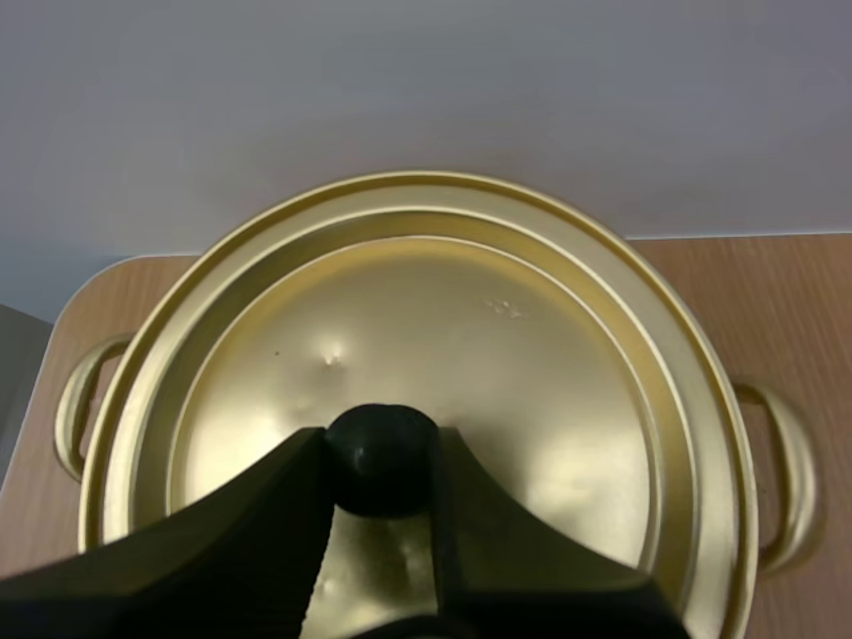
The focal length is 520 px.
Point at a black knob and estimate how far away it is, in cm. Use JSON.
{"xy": [381, 459], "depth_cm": 11.6}
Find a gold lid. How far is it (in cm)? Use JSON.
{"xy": [533, 345], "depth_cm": 15.8}
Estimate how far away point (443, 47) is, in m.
0.144
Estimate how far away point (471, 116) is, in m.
0.171
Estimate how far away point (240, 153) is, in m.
0.193
